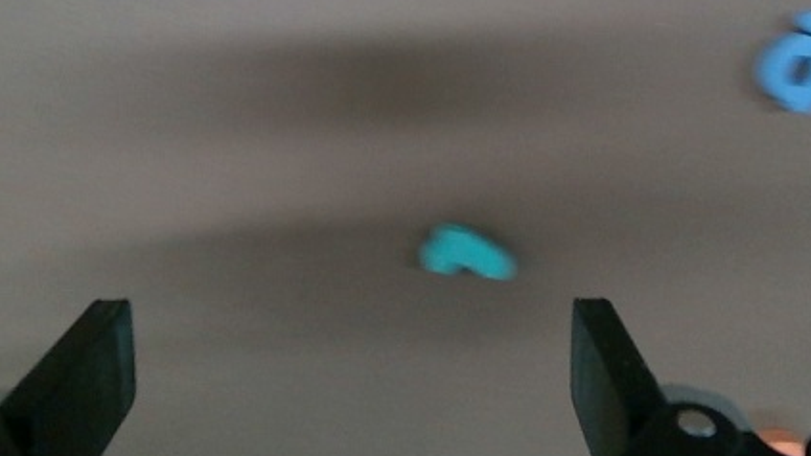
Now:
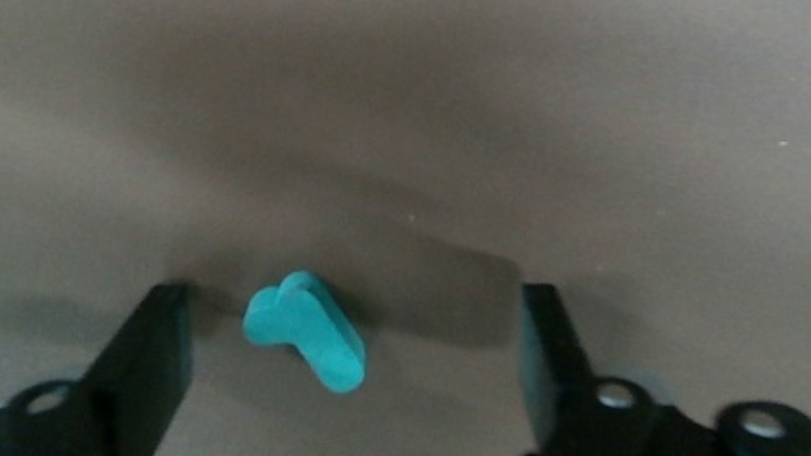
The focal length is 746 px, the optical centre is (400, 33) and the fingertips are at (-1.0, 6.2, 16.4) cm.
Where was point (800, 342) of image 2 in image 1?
[735, 125]
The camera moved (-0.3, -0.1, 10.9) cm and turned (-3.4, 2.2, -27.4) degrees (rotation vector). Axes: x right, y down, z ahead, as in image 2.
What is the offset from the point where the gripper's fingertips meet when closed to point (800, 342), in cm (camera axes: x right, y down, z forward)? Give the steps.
Match in image 1: (735, 125)
Lens distortion: small
With the camera's turn undone = (735, 125) rotated by (3.4, -2.2, 27.4) degrees = (632, 214)
Parallax in x = 632 - 800 = -168 px
Pixels from centre = 632 - 400 = 232 px
Depth = (focal length * move right - pixels from centre * move ahead) / parallax = (746 * (-0.3) - 232 * 10.9) / (-168) = (-223.8 - 2528.8) / (-168) = -2752.6 / (-168) = 16.4 cm
Right of the camera ~ 8.9 cm
Down from the camera ~ 6.9 cm
From the fingertips = (right, down, depth) - fingertips = (8.9, 6.9, 16.4) - (-1.0, 6.2, 16.4) = (9.9, 0.7, 0.0) cm
Would the fingertips close on that exact spot? no
